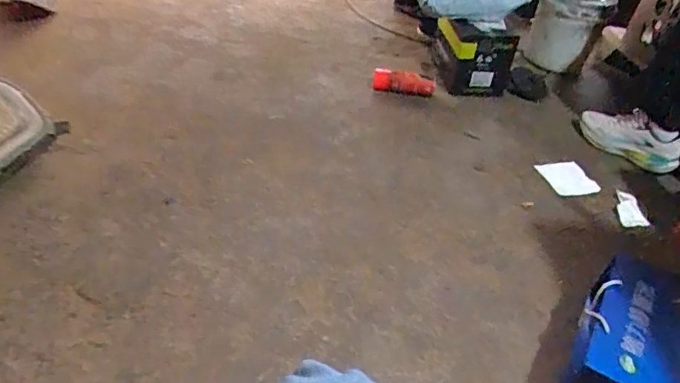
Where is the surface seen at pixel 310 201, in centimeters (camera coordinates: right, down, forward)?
(-7.0, 2.4, 121.8)

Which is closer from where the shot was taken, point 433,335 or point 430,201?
point 433,335

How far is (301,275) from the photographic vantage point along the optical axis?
1.036m

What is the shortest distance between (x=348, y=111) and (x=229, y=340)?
90.5 centimetres

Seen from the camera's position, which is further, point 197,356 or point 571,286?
point 571,286

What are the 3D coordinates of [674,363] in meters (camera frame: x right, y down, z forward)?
(0.538, 0.276, 0.819)

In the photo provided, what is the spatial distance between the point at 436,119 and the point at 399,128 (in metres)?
0.148

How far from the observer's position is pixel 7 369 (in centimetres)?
82.8

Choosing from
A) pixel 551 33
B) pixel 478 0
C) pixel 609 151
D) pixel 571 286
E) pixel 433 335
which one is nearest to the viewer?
pixel 433 335

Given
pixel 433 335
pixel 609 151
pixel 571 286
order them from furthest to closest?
pixel 609 151
pixel 571 286
pixel 433 335

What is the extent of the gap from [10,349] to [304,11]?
59.59 inches

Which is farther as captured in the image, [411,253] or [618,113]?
[618,113]

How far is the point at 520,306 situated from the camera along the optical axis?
1.055 metres

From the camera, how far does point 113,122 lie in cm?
134.7

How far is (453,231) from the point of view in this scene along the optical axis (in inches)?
48.34

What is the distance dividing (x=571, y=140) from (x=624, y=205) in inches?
12.72

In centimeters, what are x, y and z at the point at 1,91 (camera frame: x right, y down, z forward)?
(-73.5, -21.7, 110.5)

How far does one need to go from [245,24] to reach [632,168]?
1343 millimetres

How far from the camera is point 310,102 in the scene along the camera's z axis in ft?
5.087

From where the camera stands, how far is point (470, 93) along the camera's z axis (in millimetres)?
1693

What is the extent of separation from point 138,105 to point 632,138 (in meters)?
1.379

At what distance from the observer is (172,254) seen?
1.047m

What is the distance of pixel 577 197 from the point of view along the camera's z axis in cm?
134.3
